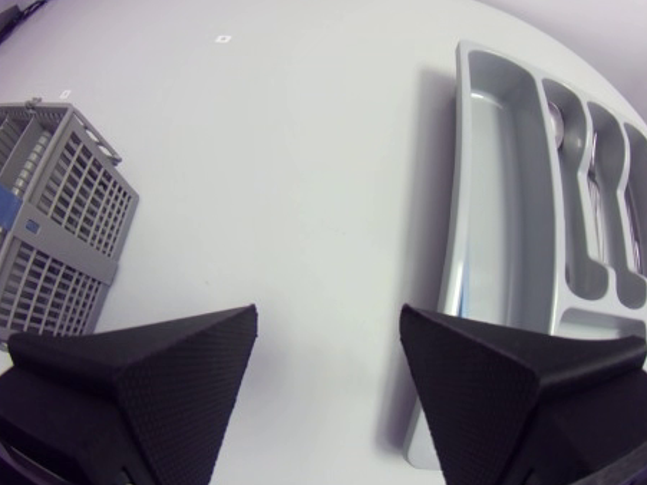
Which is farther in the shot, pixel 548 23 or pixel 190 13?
pixel 548 23

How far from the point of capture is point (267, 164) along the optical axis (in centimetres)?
26.2

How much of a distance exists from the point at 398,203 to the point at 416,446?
179mm

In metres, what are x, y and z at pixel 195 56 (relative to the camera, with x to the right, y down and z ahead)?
(-0.151, -0.214, 0.315)

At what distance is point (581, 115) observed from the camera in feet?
0.787

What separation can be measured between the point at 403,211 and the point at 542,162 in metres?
0.130

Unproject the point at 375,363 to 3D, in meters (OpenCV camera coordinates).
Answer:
(0.035, 0.083, 0.210)

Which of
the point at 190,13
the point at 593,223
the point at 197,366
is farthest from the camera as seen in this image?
the point at 190,13

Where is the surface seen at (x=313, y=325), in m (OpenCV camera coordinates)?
(-0.007, 0.057, 0.219)

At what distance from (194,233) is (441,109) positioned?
0.256 metres

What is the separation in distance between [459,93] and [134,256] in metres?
0.295

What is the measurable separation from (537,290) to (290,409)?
0.195 meters

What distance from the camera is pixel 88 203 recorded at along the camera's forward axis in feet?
0.591

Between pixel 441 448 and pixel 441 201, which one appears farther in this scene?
pixel 441 201

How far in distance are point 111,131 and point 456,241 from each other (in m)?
0.338

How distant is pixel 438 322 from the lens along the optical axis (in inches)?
3.35

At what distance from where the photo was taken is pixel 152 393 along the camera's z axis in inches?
1.93

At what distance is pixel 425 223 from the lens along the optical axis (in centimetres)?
24.7

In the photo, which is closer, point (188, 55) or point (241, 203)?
point (241, 203)

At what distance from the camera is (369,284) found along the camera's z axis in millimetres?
230

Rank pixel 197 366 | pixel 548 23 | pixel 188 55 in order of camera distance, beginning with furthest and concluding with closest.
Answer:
pixel 548 23 > pixel 188 55 > pixel 197 366

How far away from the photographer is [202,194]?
252 millimetres

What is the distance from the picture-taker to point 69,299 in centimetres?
17.5
